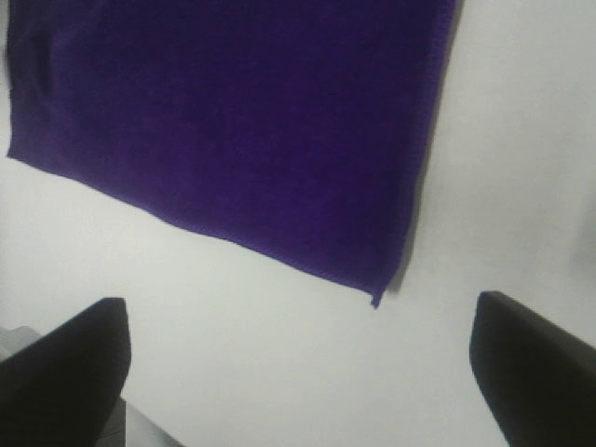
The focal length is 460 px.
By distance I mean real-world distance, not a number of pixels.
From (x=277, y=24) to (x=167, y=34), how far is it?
0.068m

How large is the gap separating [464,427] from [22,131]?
334 mm

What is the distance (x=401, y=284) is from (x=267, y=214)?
71 mm

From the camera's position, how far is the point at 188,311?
270 mm

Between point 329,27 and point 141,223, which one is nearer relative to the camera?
point 329,27

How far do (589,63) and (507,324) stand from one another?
8.9 centimetres

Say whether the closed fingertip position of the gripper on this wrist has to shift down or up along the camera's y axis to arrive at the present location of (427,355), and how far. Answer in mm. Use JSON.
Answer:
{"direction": "down", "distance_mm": 29}

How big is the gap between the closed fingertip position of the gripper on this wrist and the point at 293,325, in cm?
11.0

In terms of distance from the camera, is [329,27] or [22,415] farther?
[329,27]

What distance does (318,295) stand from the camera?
0.706 feet

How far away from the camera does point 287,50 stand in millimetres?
197

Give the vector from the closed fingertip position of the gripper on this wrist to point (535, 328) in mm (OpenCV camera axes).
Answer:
(48, -7, -24)

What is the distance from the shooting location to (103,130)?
0.280 m

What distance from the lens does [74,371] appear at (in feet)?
0.305

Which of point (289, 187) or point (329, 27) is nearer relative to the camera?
point (329, 27)

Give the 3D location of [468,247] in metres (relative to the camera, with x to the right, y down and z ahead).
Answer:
(0.063, 0.015, 0.172)

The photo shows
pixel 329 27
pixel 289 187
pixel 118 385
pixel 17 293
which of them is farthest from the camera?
pixel 17 293

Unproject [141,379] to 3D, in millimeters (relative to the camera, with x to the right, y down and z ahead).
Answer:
(-105, 114, 313)

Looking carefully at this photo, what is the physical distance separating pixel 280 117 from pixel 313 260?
0.066 m

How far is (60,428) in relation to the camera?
8.8cm

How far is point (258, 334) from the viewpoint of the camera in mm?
242

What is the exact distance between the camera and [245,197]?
0.746 ft

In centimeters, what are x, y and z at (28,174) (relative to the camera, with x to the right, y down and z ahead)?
(-19.8, -2.4, 34.5)

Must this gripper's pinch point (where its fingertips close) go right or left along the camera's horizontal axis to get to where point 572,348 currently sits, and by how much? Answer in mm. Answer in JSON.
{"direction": "right", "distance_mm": 52}

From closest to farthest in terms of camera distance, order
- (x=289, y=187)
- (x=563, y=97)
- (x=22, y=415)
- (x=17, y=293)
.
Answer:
(x=22, y=415)
(x=563, y=97)
(x=289, y=187)
(x=17, y=293)

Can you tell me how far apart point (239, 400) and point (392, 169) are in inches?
6.33

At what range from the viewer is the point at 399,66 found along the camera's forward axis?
17.2 centimetres
